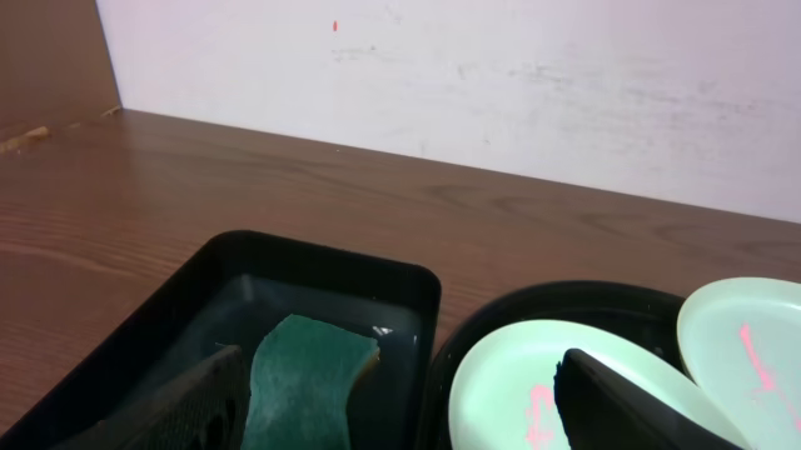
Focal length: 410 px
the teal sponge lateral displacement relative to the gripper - 0.055 m left
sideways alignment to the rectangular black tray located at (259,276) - 0.123 m left
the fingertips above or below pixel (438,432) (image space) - above
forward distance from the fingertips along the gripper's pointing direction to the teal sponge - 0.119 m
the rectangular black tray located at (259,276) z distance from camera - 0.348 m
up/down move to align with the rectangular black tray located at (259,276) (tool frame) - 0.120 m down
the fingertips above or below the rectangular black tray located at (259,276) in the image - below
